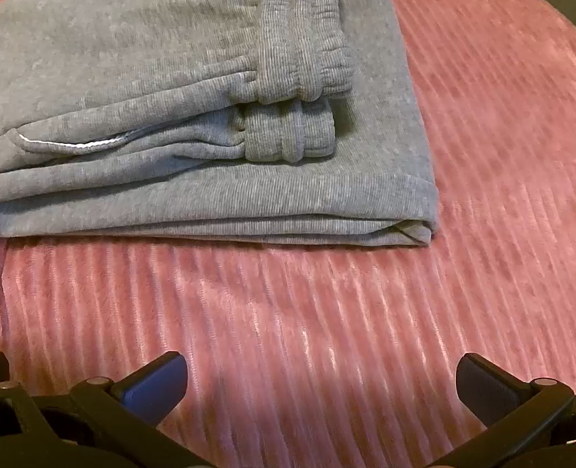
From the viewpoint of this shot, is the point at 26,318 under 0.084 metres away?
A) No
B) Yes
A)
Straight-line distance, the point at 159,229 to the point at 444,234?
A) 0.082 metres
B) 0.164 metres
B)
I'd like to know the distance between the point at 153,85 and the point at 9,87.
A) 0.116 metres
B) 0.053 metres
A)
Depth of the point at 383,332 from the viewer?
A) 0.213 metres
B) 0.429 metres
C) 0.105 metres
D) 0.866 metres
A)
Can you tell if the point at 153,85 is closer to the camera than the point at 444,234?
A) No
B) Yes
B)
How far back from the lens is the point at 159,229?
A) 0.336 metres
B) 0.210 metres
B)
How far is the point at 152,105 from the point at 383,332?
A) 0.165 metres
B) 0.327 metres
A)
Checking: how far is the point at 152,105 from my camera right now?
A) 0.187 metres
B) 0.029 metres
C) 0.054 metres
D) 0.100 metres
A)
